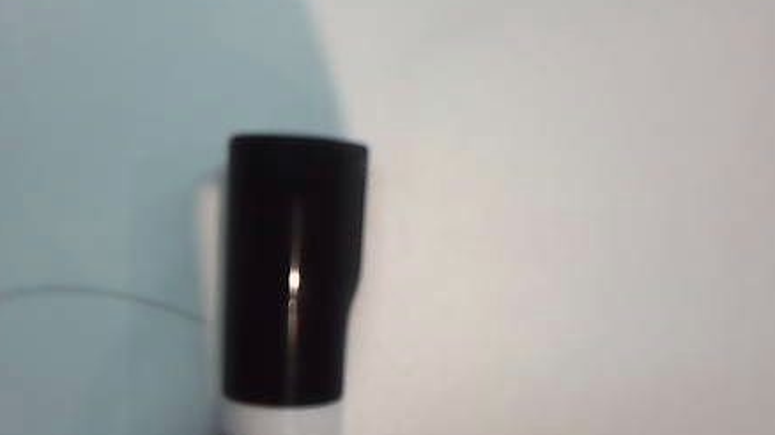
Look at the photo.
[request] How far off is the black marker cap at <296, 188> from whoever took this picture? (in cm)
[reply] It's roughly 7.9 centimetres from the lens.
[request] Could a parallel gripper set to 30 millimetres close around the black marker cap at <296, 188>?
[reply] yes
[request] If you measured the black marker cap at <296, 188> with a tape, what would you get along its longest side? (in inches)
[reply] 1.0 inches.
